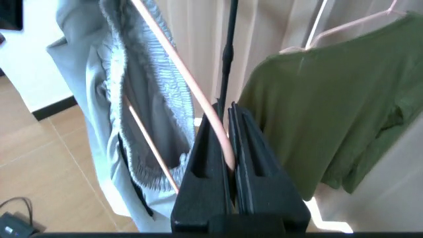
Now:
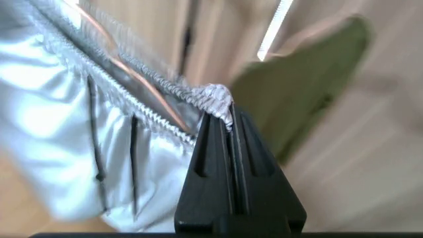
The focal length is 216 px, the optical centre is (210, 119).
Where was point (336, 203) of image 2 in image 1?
[410, 216]
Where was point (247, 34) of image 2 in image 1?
[285, 44]
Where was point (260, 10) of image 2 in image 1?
[297, 21]
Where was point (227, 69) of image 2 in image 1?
hidden
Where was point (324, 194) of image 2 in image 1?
[393, 205]
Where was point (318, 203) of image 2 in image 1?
[387, 215]
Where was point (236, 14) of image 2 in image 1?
[272, 28]
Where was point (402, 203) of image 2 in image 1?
out of view
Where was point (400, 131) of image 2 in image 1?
out of view
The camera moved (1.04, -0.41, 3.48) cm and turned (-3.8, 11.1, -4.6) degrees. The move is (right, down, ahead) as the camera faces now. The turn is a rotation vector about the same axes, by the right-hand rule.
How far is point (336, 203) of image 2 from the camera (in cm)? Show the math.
Same point in image 1: (410, 216)
Lens distortion: small
Corrected for the turn = (410, 216) rotated by (3.8, -11.1, 4.6) degrees = (333, 199)
Disparity in y = 199 - 203 = -4 px, too small to triangulate
Estimated depth ≈ 86.1 cm
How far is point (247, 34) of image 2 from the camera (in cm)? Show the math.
Same point in image 1: (285, 44)
Lens distortion: small
Corrected for the turn = (285, 44) rotated by (3.8, -11.1, 4.6) degrees = (248, 36)
Disparity in y = 36 - 34 = 2 px, too small to triangulate
Estimated depth ≈ 66.4 cm
